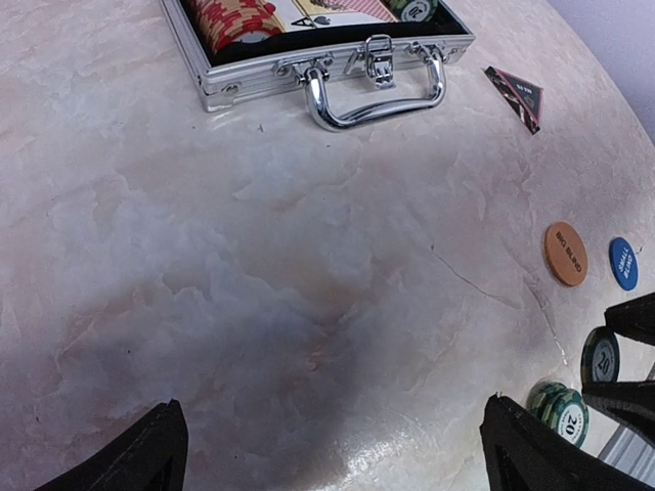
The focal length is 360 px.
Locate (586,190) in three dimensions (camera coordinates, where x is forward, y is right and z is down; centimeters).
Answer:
(26.1, 22.9, -4.9)

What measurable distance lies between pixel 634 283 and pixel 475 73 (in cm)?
23.6

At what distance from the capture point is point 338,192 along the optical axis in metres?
0.189

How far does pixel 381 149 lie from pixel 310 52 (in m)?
0.070

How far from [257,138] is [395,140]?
3.28 inches

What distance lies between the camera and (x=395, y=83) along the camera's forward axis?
22.8cm

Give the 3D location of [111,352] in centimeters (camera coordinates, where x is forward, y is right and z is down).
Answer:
(13.4, -9.5, 4.6)

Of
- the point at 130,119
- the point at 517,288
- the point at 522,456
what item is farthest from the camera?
the point at 517,288

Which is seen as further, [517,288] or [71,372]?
[517,288]

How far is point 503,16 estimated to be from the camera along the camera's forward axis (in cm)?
33.1

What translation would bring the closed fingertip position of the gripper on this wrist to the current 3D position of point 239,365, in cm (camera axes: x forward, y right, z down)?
(5.4, -4.0, 0.1)

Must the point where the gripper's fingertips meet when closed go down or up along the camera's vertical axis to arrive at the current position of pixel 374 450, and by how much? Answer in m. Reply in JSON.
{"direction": "down", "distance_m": 0.045}

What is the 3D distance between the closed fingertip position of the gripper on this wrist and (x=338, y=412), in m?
0.064

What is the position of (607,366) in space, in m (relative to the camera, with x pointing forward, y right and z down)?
(0.136, 0.139, 0.060)

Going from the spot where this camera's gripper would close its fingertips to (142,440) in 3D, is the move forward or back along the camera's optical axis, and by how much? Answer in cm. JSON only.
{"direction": "back", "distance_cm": 2.3}

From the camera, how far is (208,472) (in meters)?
0.129

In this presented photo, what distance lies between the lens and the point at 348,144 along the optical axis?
20.1 cm

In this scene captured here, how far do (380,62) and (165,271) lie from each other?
0.546 ft

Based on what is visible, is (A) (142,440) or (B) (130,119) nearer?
(A) (142,440)

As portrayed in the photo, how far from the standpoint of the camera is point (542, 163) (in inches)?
9.88

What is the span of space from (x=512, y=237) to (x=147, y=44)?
26.8 centimetres

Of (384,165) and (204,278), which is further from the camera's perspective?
(384,165)

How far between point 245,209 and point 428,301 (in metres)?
0.104

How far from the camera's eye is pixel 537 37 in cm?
34.2

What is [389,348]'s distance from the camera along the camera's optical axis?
0.169 m

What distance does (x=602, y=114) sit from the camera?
1.081ft

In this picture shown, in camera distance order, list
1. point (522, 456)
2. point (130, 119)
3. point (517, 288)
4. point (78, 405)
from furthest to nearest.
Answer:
1. point (517, 288)
2. point (130, 119)
3. point (78, 405)
4. point (522, 456)
